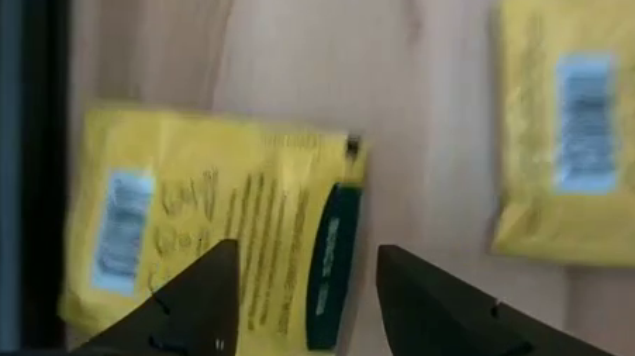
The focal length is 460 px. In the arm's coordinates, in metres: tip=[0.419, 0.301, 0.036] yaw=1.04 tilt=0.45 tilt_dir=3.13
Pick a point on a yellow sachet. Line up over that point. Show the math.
Yellow sachet: at (611, 44)
Where the gripper would land: (315, 262)
Offset right in the image ≈ 0.064 m
Offset up in the image ≈ 0.048 m
Image right, in the arm's axes = (cos(yaw), sin(yaw)) = (cos(1.04), sin(1.04)) = (0.506, 0.862)
Image up, in the arm's axes = (-sin(yaw), cos(yaw)) = (-0.862, 0.506)
Move = offset right * image right + offset up * image up = 0.064 * (0.506, 0.862) + 0.048 * (-0.862, 0.506) = (-0.009, 0.079) m
New position = tip + move = (0.419, 0.301) + (-0.009, 0.079) = (0.410, 0.380) m
Distance to move = sqrt((-0.009)^2 + 0.079^2) = 0.080 m
Already lined up (within 0.02 m)? 0.080 >= 0.02, so no
